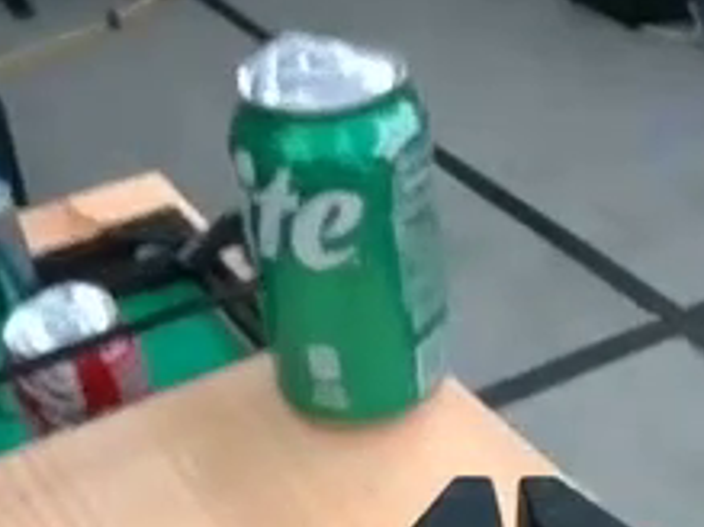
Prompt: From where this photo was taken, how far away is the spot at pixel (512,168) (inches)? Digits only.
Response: 108.0

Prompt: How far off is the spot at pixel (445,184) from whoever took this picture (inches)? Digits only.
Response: 106.7

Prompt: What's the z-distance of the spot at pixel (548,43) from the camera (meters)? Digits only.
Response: 3.507

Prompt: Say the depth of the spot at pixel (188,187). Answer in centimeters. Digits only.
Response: 279.9

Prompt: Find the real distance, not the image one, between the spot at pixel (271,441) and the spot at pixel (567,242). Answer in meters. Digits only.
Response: 2.098

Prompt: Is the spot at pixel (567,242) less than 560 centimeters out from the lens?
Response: Yes

